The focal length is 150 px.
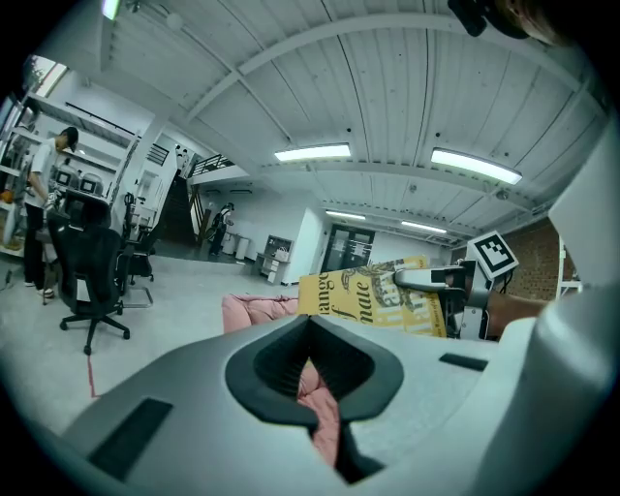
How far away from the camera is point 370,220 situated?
4.641 meters

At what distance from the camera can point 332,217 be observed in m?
5.259

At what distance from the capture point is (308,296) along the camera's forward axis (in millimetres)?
275

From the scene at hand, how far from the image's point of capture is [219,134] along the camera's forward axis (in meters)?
2.194

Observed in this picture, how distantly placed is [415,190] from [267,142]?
304.8cm

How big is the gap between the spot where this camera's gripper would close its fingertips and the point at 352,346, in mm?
48

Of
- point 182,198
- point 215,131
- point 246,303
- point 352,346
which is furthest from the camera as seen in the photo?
point 182,198

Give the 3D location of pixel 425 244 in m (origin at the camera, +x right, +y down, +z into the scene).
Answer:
(4.335, -0.030, 4.503)

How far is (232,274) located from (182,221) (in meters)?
2.460

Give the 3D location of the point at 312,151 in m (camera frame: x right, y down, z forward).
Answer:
(0.074, -1.292, 1.813)

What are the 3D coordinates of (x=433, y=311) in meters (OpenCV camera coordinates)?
(0.182, 0.095, 0.162)

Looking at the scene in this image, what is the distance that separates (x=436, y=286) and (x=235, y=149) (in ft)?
12.060

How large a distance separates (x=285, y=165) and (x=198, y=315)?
3.185 meters

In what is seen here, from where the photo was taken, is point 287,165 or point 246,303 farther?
point 287,165

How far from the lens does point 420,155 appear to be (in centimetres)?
162.4

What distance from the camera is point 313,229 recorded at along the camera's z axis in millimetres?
4608

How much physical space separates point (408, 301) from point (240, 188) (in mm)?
5552

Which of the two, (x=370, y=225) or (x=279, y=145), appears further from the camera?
(x=370, y=225)

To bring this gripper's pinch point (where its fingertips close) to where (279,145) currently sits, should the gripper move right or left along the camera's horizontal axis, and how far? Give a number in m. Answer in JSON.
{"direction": "left", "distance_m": 0.521}

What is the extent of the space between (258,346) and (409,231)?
18.898 feet

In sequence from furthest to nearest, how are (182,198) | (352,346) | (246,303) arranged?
(182,198), (246,303), (352,346)

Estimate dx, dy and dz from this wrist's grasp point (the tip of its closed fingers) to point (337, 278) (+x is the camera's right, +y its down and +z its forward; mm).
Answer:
(49, 8, 156)

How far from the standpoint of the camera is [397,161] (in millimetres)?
1955

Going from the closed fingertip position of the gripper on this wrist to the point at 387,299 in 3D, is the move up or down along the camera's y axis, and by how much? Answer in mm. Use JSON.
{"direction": "down", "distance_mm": 32}

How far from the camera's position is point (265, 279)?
157.75 inches

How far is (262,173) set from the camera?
130.01 inches
